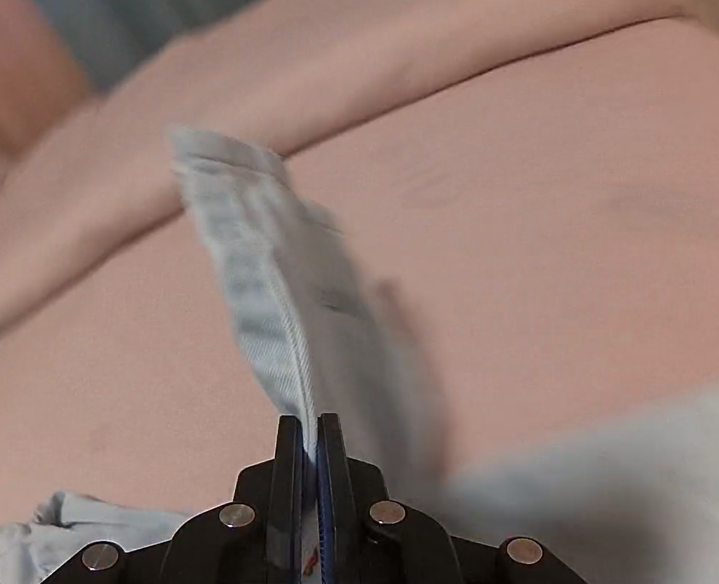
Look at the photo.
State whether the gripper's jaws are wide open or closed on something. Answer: Closed on something
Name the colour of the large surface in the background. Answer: It is a pale, peachy pink.
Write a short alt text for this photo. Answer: A black robotic gripper pinches a piece of pale blue fabric above a pink cloth-like surface.
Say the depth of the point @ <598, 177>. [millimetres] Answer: 285
